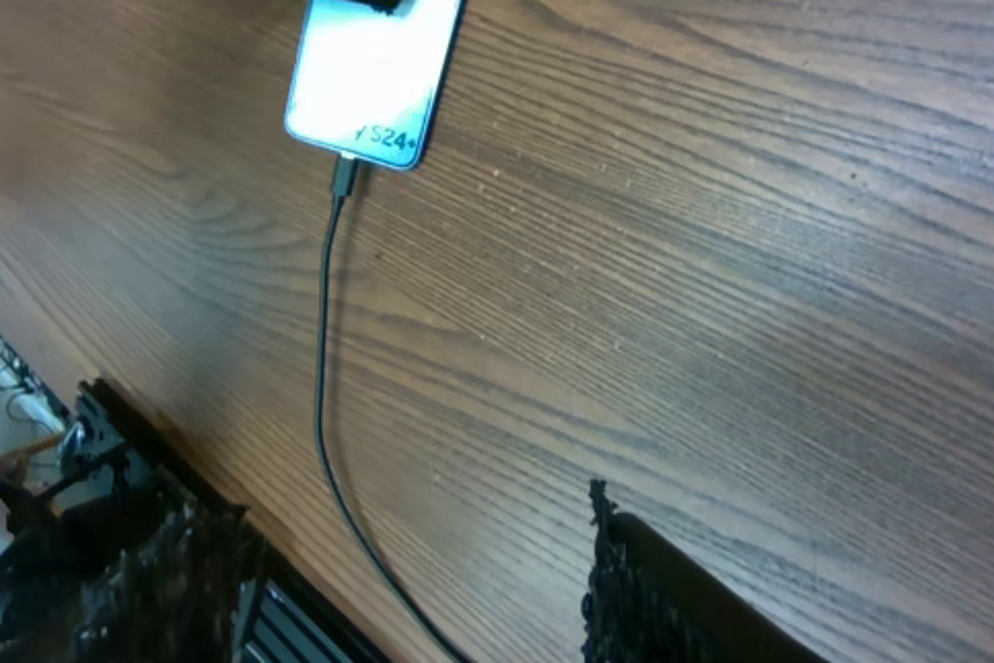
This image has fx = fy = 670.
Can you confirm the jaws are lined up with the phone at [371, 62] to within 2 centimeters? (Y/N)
N
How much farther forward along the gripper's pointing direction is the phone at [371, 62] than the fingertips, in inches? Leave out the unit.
11.7
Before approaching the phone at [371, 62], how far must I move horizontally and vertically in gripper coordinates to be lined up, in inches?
1.1 left and 1.5 up
